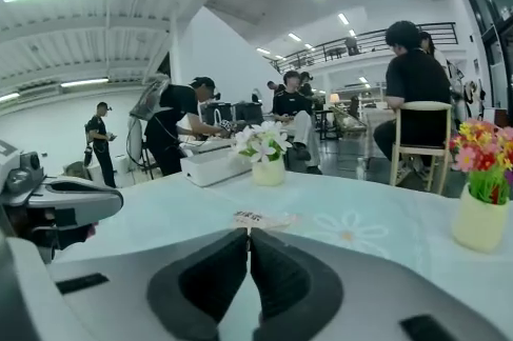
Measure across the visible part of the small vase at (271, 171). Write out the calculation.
Actual size ~ 10.0 cm
Edges: (253, 176), (285, 169)
Apparent size = sqrt((285 - 253)**2 + (176 - 169)**2) = 33 px
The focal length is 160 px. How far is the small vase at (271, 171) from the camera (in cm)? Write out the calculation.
Distance from the camera = focal length * actual size / apparent size = 160 * 10.0 / 33 = 48.5 cm
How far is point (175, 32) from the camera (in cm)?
184.6
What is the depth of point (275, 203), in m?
0.36
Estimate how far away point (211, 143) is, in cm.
136.4
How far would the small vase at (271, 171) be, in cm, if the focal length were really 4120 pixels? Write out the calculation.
Distance from the camera = focal length * actual size / apparent size = 4120 * 10.0 / 33 = 1248.5 cm
